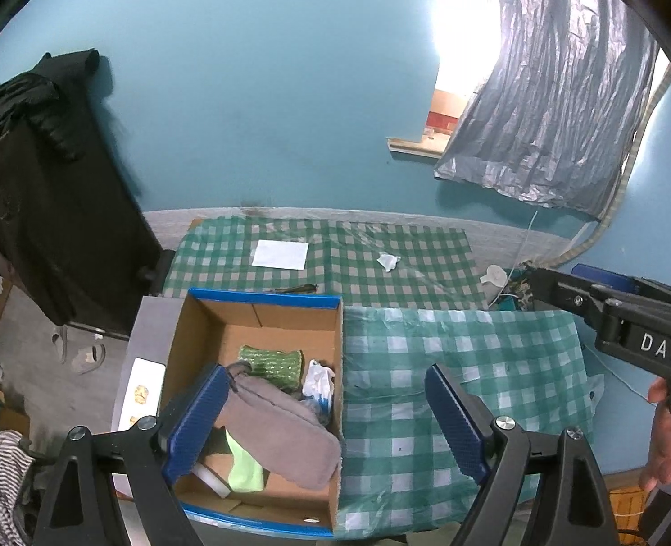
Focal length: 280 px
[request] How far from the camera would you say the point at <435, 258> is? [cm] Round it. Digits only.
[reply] 101
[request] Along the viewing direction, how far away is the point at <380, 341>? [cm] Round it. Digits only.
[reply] 46
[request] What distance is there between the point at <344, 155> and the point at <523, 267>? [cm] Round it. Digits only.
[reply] 115
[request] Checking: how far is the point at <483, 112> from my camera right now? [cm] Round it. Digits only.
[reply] 62
